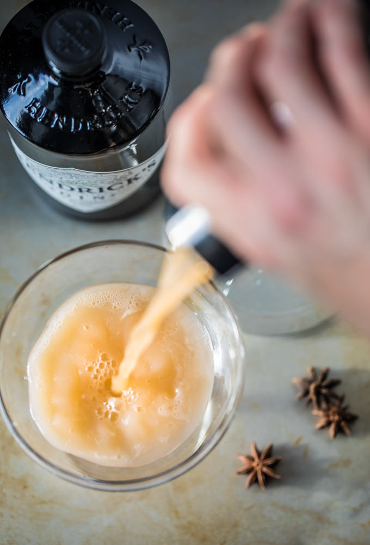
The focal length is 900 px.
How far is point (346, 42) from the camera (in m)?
0.286
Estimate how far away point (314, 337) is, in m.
0.503
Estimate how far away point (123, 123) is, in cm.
41.6
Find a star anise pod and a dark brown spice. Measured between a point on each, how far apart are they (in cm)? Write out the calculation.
Star anise pod: at (317, 388), depth ≈ 48.9 cm
Dark brown spice: at (259, 465), depth ≈ 47.8 cm
Offset in the image plane ≈ 5.1 cm
Depth offset = 48.9 - 47.8 = 1.1 cm
Total distance = √(offset in the image plane² + depth offset²) = √(5.1² + 1.1²) = 5.2 cm
